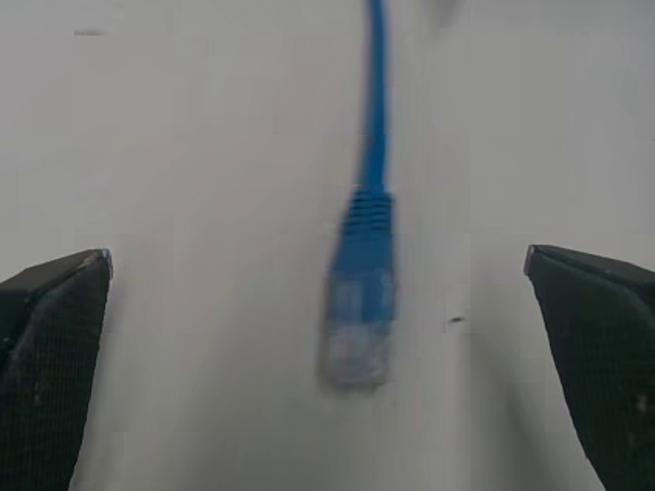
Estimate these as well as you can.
For the point at 175,470 versus the point at 279,285, the deeper object is the point at 279,285.
The plug at 360,312 lies at roughly 12.3 centimetres from the camera.
From where the picture was taken, the point at 384,54 is about 16.1 centimetres away.
Of the two, the point at 64,265 and the point at 434,425, the farther is the point at 434,425.
Measured from the camera, the point at 19,352 is 6.6 centimetres away.
The camera sees the point at 429,262 at a depth of 13.4 centimetres.
From the plug at 360,312 to the point at 279,285 it is 1.8 centimetres.
